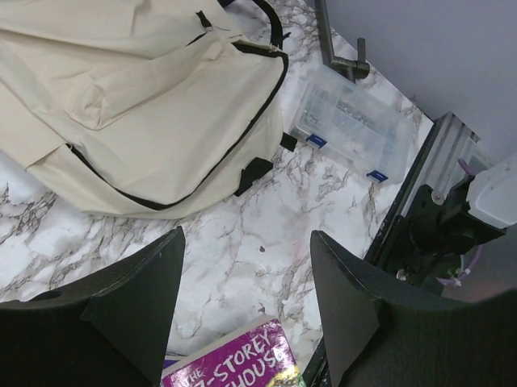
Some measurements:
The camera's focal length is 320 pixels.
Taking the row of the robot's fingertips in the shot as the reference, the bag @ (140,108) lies above it.
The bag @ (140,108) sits 33.2 centimetres from the gripper's fingertips.
